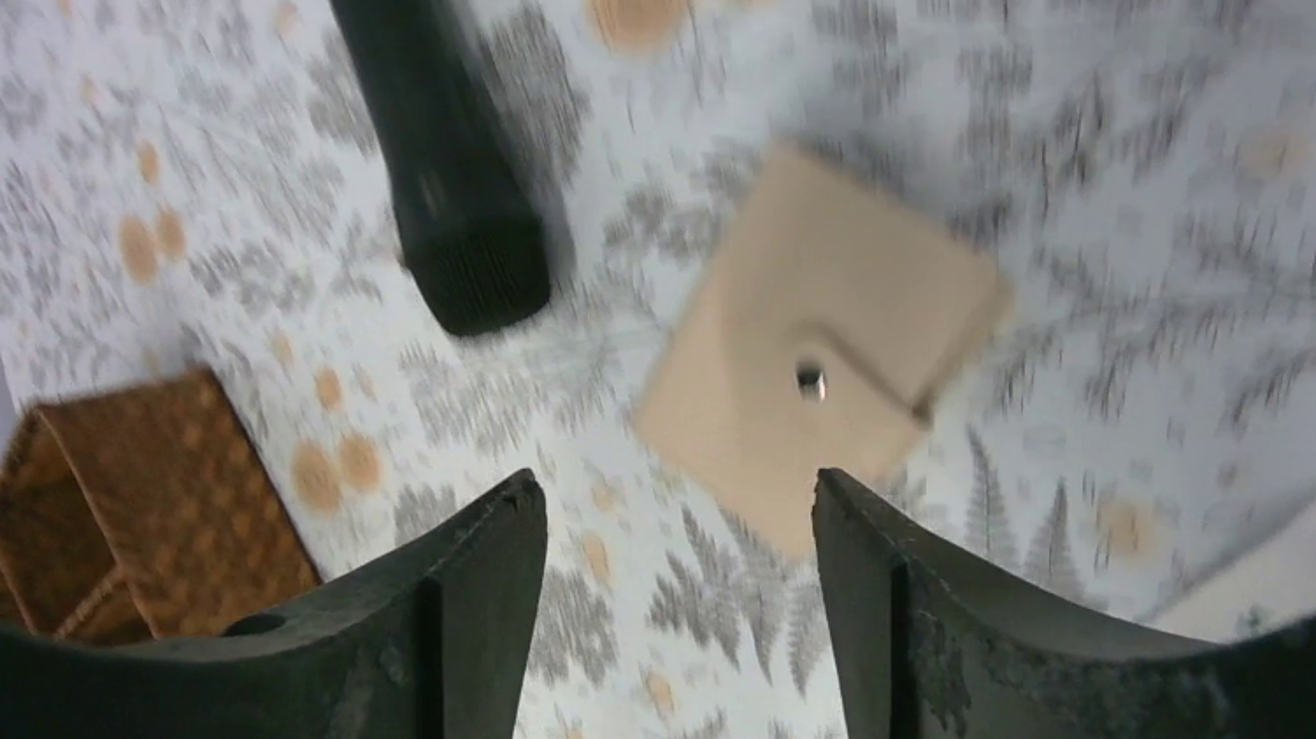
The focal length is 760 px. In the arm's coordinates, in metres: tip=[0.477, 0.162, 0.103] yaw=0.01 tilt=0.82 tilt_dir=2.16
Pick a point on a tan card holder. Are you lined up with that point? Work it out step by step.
Tan card holder: pixel (848, 304)
Going straight down, the gripper lands at: (823, 403)
Error right in the picture ≈ 0.005 m
Error up in the picture ≈ 0.028 m
Picture right, in the arm's axes = (cos(yaw), sin(yaw)) = (cos(0.01), sin(0.01)) = (1.000, 0.010)
Picture up, in the arm's axes = (-sin(yaw), cos(yaw)) = (-0.010, 1.000)
Move = error right × picture right + error up × picture up = 0.005 × (1.000, 0.010) + 0.028 × (-0.010, 1.000) = (0.005, 0.028) m
Goal = tip + move = (0.477, 0.162) + (0.005, 0.028) = (0.482, 0.190) m
Length of the move = √(0.005² + 0.028²) = 0.028 m
Lined up (within 0.02 m)? 0.028 ≥ 0.02, so no
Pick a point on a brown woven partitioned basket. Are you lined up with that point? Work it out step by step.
Brown woven partitioned basket: pixel (130, 545)
Going straight down, the gripper lands at: (823, 403)
Error right in the picture ≈ -0.310 m
Error up in the picture ≈ -0.090 m
Picture right, in the arm's axes = (cos(yaw), sin(yaw)) = (cos(0.01), sin(0.01)) = (1.000, 0.010)
Picture up, in the arm's axes = (-sin(yaw), cos(yaw)) = (-0.010, 1.000)
Move = error right × picture right + error up × picture up = -0.310 × (1.000, 0.010) + (-0.090) × (-0.010, 1.000) = (-0.309, -0.093) m
Goal = tip + move = (0.477, 0.162) + (-0.309, -0.093) = (0.168, 0.069) m
Length of the move = √((-0.309)² + (-0.093)²) = 0.323 m
Lined up (within 0.02 m)? 0.323 ≥ 0.02, so no
